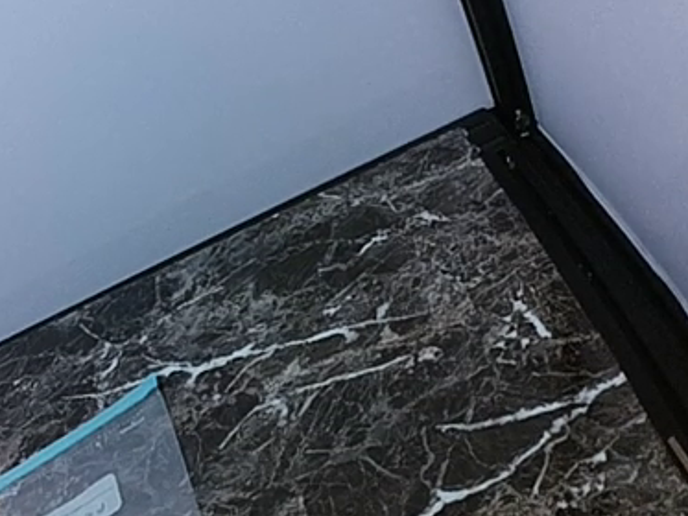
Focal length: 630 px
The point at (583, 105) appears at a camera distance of 44.2 centimeters.
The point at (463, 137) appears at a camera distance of 55.4 centimeters.
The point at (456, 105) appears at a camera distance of 58.8 centimeters.
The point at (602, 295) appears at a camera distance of 39.8 centimeters.
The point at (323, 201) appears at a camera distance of 56.7 centimeters.
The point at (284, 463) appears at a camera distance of 39.9 centimeters.
